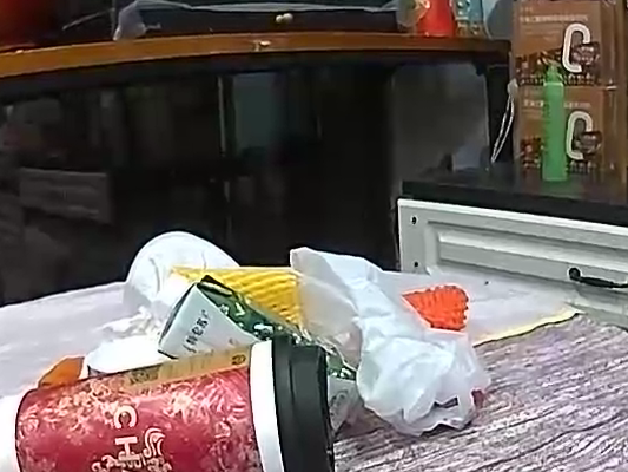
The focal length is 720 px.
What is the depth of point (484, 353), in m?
0.55
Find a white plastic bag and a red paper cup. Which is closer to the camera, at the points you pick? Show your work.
White plastic bag: at (420, 374), depth ≈ 40.0 cm
Red paper cup: at (224, 423), depth ≈ 33.7 cm
Depths: 33.7 < 40.0
Closer to the camera: red paper cup
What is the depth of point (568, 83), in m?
1.20
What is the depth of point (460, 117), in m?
1.56
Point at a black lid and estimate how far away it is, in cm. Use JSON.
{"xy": [296, 364], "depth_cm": 35.1}
